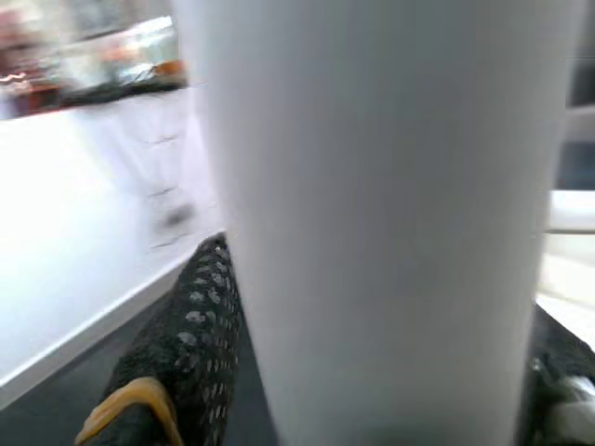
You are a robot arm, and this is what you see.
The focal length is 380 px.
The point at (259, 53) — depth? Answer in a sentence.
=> The point at (259, 53) is at a depth of 48 millimetres.
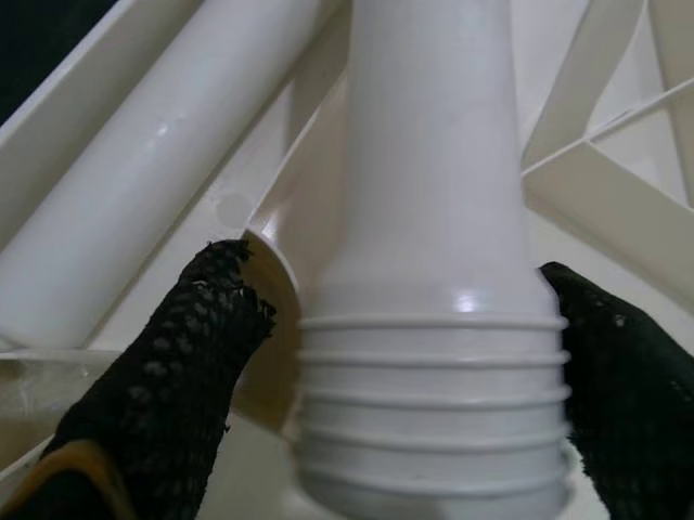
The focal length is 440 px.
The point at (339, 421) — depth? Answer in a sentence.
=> The point at (339, 421) is at a depth of 63 millimetres.
